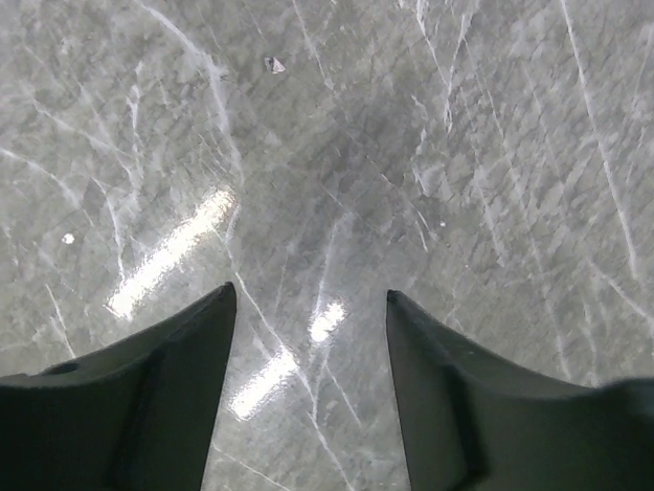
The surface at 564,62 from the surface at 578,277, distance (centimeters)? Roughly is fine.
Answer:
Roughly 16 centimeters.
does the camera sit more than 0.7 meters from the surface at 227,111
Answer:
No.
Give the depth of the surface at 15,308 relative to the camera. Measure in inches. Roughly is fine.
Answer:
Roughly 10 inches.
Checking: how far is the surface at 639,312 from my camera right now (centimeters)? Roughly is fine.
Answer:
Roughly 34 centimeters.
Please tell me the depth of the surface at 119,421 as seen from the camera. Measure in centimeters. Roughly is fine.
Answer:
Roughly 7 centimeters.
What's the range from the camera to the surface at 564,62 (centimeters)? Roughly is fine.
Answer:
Roughly 30 centimeters.
